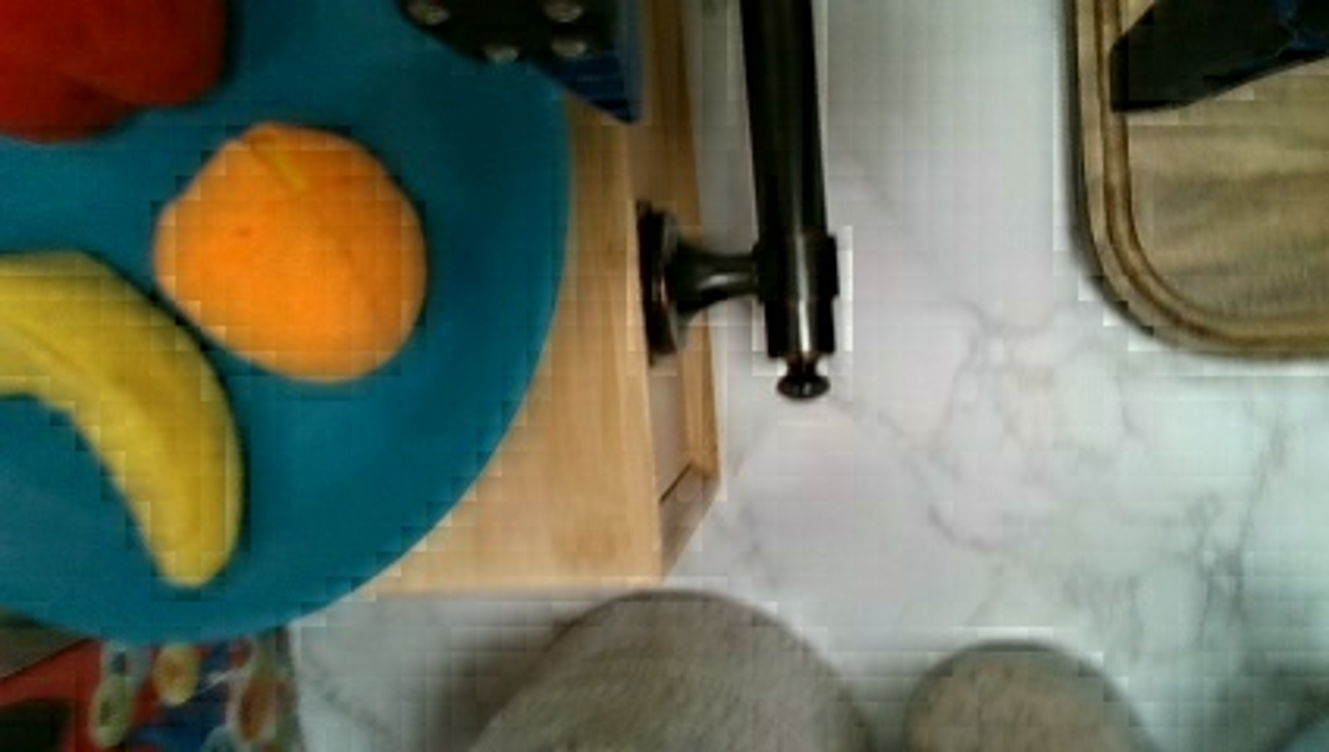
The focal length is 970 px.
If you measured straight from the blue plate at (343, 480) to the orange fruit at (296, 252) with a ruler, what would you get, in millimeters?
around 77 millimetres
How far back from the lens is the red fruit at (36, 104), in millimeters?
around 221 millimetres
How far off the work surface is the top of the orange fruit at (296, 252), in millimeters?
around 189 millimetres
